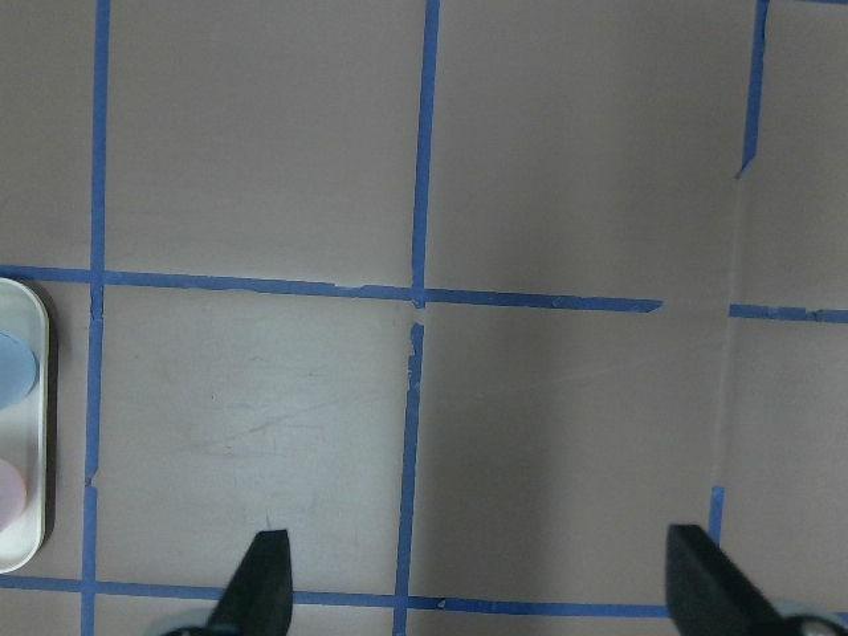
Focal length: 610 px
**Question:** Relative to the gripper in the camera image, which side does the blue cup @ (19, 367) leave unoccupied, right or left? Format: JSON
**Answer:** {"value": "right"}

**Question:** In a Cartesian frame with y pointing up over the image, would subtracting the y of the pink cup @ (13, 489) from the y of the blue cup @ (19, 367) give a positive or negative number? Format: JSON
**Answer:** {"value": "positive"}

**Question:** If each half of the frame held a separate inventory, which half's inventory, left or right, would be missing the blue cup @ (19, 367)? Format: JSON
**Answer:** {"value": "right"}

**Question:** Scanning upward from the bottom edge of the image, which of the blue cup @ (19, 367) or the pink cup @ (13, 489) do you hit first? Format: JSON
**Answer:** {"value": "the pink cup"}

